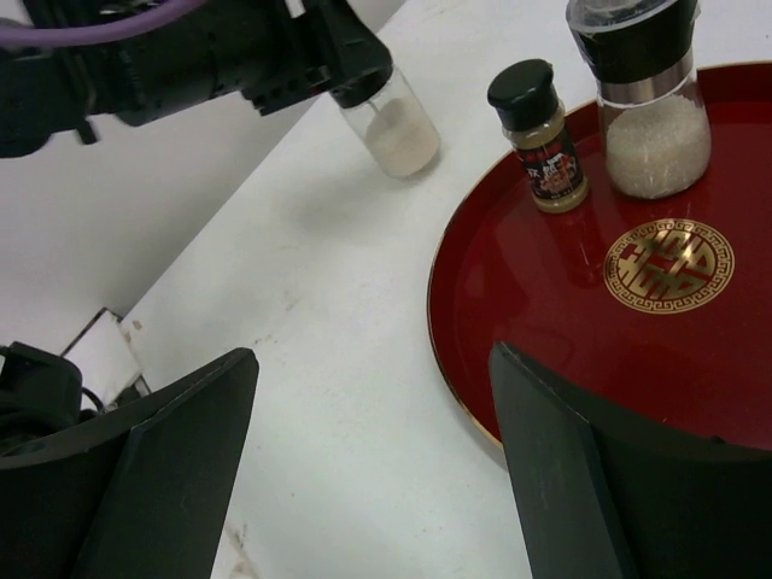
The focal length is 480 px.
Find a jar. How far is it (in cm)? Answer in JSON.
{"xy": [379, 105], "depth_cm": 40.4}
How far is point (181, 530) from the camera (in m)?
0.095
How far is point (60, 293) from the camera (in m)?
0.643
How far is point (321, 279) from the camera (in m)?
0.462
